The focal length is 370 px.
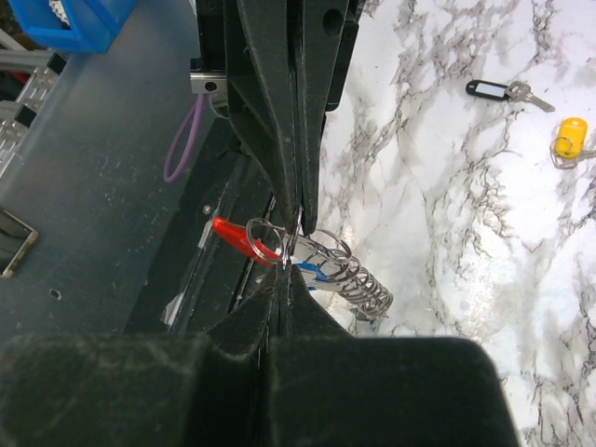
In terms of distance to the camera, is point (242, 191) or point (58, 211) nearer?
point (242, 191)

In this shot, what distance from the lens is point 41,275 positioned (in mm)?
512

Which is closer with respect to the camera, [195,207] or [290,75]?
[290,75]

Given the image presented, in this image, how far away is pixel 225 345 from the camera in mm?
74

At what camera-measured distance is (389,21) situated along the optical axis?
48.8 centimetres

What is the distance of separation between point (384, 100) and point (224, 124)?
21.7 cm

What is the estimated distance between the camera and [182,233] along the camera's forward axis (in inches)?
18.24

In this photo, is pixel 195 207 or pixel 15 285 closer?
pixel 195 207

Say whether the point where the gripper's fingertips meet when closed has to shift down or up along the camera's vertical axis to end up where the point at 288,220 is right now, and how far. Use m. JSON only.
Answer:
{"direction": "up", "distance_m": 0.022}

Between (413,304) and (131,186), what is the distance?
40.8 cm

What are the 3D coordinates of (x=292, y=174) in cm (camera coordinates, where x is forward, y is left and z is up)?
(14.5, 0.3, 2.0)

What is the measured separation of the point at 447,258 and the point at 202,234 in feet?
0.930

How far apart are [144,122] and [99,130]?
9.0cm

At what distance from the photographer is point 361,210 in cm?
40.4

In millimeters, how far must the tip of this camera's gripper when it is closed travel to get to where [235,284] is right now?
284

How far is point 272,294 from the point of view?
11.1 centimetres

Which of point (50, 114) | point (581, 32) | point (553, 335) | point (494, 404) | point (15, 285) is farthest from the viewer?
point (50, 114)

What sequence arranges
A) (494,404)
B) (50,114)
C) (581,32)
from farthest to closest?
1. (50,114)
2. (581,32)
3. (494,404)

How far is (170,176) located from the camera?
49.8 cm

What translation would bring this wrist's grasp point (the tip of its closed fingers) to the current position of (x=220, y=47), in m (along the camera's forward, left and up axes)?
(0.029, 0.033, 0.107)

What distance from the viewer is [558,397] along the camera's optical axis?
0.296 meters

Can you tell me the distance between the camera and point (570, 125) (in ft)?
1.192

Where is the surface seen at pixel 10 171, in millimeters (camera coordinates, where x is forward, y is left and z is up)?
(618, 496, 92)

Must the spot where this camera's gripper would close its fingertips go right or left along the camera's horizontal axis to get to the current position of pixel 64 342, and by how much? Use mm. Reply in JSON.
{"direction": "left", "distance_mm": 16}

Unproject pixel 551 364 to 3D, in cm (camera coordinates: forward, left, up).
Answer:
(30.5, -21.2, -11.7)

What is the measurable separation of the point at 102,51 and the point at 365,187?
1.813 ft

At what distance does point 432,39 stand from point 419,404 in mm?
518
